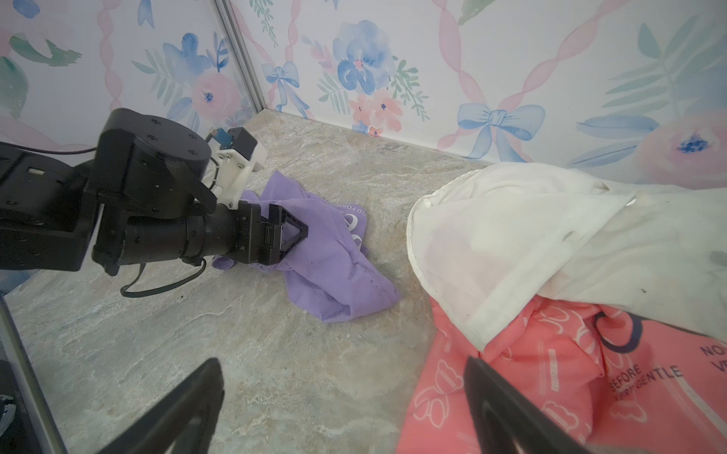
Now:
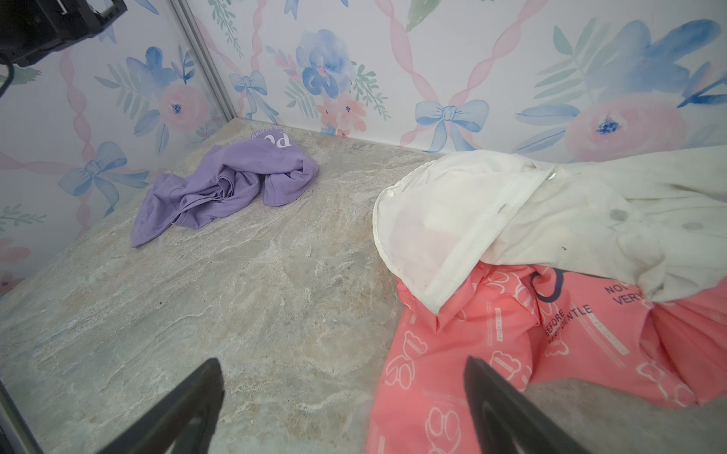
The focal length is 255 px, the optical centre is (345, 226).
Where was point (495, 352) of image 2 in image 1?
[548, 403]
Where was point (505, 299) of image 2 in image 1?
[562, 341]
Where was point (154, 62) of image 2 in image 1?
[189, 49]
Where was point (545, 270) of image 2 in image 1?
[616, 314]
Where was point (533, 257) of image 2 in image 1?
[601, 297]
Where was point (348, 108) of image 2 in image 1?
[383, 106]
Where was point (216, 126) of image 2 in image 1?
[245, 117]
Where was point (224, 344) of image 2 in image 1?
[243, 348]
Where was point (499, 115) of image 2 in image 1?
[556, 123]
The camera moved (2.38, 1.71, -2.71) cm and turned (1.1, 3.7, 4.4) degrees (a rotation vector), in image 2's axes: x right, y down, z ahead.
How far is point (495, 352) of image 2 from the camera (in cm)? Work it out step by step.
Match in image 1: (548, 403)
Lens distortion: small, but non-square pixels can throw off triangulation
Depth by eye ~ 27.4 cm
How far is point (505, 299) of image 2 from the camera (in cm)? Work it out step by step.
Match in image 1: (562, 341)
Lens distortion: small
With the camera's turn undone = (562, 341) rotated by (-1.1, -3.7, -4.4) degrees = (544, 325)
Shift in x = 544 - 505 = 39 px
Pixels from centre = 544 - 345 = 199 px
Depth = (focal length * move right - pixels from centre * move ahead) / shift = (255 * 2.38 - 199 * (-2.71)) / 39 = (606.9 - (-539.29)) / 39 = 1146.19 / 39 = 29.4 cm
